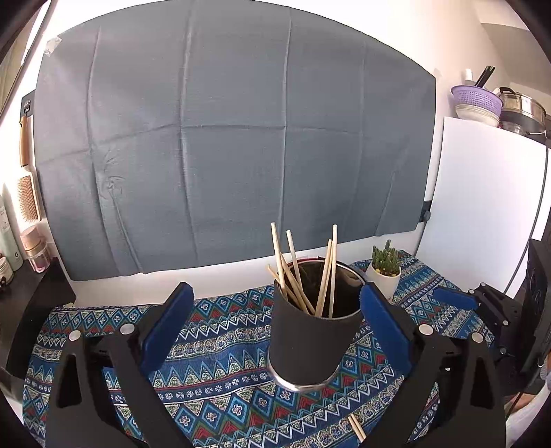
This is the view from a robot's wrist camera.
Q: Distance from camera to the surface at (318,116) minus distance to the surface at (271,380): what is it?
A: Roughly 17.2 cm.
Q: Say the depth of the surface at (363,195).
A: Roughly 55.1 cm.
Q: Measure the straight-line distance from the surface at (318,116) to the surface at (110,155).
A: Roughly 43.8 cm.
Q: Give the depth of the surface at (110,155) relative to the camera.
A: Roughly 30.4 cm.
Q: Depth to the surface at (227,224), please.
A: Roughly 45.2 cm.
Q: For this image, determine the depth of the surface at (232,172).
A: Roughly 40.7 cm.
